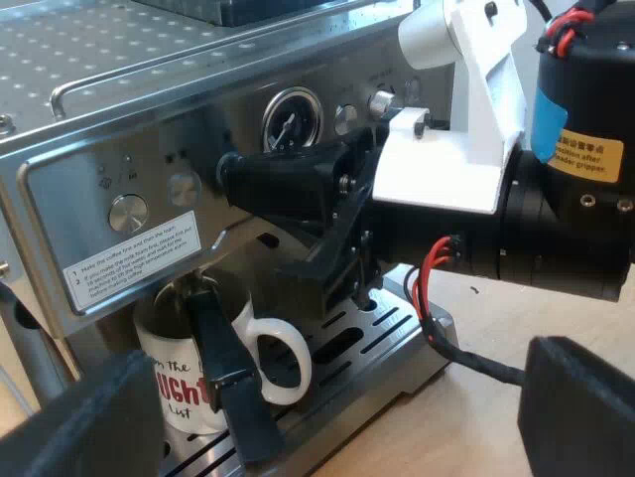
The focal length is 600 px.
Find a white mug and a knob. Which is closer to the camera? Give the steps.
White mug: pixel (162, 325), depth ~ 40.0 cm
Knob: pixel (129, 211), depth ~ 28.1 cm
Compare the depths: 28.1 < 40.0
Closer: knob
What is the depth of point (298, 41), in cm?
32.2
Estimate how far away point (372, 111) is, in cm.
37.2
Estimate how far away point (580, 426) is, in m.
0.10
